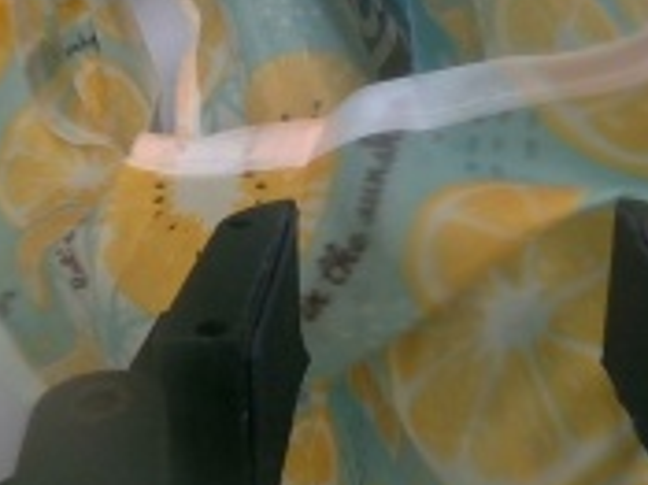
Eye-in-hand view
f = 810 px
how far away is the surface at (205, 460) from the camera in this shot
That's 7.8 centimeters.
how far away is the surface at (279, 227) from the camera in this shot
That's 9.7 centimeters.
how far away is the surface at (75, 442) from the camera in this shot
That's 6.7 centimeters.
